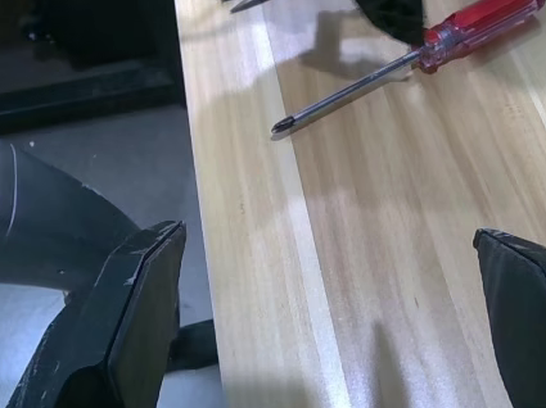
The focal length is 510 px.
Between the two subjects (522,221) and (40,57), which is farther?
(40,57)

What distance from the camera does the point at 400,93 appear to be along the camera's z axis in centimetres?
28.8

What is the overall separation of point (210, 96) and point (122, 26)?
2.681 ft

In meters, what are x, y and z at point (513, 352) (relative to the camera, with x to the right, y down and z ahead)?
(0.051, 0.031, 0.105)

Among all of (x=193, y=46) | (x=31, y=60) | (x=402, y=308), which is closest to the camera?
(x=402, y=308)

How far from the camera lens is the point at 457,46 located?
290mm

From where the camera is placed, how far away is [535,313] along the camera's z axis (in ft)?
0.319

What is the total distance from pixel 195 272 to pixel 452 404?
721 millimetres

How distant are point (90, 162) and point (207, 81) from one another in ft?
2.599

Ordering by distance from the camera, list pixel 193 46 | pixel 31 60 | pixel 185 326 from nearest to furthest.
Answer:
pixel 193 46 < pixel 185 326 < pixel 31 60

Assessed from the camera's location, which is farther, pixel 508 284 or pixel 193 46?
pixel 193 46

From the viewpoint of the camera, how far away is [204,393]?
815 millimetres

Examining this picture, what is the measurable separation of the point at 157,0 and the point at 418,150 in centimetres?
65.8

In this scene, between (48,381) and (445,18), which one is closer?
(48,381)

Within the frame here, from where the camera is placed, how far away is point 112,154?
1026mm

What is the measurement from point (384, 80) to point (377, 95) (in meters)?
0.012

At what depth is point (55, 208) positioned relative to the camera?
0.389 meters

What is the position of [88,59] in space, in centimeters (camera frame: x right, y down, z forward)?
(-38.8, -30.3, 108.7)

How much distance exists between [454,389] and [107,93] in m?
0.912

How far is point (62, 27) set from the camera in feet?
3.258

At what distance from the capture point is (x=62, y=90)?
993mm

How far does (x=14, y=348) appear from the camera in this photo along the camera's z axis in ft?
2.959

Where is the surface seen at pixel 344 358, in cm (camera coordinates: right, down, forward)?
(3.2, 6.9, 22.5)
